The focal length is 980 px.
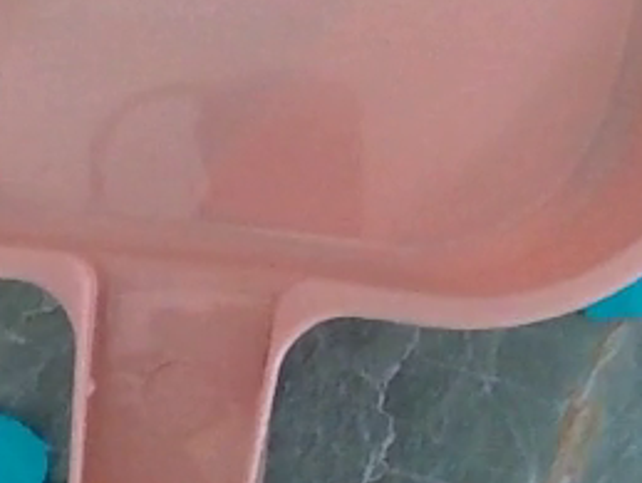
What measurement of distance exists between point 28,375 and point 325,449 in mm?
51

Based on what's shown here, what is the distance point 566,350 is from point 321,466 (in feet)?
0.141

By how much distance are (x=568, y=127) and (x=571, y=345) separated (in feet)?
0.111

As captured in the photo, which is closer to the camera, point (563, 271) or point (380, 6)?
point (563, 271)

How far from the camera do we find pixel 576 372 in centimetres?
16.0

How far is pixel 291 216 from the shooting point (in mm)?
155

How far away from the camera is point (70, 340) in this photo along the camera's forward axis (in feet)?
0.511

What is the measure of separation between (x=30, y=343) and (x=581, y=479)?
92mm

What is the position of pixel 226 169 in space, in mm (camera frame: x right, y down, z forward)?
(-15, -11, 154)

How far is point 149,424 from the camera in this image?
0.133 metres

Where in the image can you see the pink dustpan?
(249, 38)

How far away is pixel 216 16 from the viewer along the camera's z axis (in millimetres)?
153

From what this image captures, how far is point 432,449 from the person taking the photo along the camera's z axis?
160 millimetres

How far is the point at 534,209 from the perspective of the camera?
0.156 metres

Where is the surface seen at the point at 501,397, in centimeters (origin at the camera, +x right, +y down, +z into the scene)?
(2.9, 2.5, 16.0)

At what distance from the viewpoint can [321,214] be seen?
6.12 inches

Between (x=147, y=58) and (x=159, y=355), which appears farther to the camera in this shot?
(x=147, y=58)
